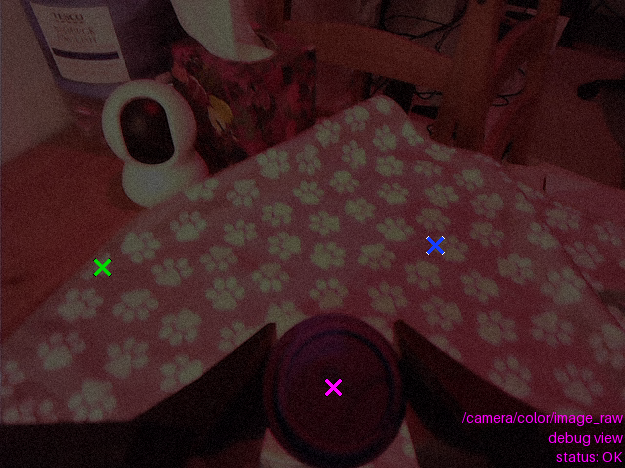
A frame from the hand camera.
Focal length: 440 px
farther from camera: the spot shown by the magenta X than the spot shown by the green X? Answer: no
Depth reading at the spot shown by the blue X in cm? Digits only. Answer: 42.1
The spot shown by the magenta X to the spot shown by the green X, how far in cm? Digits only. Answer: 34.2
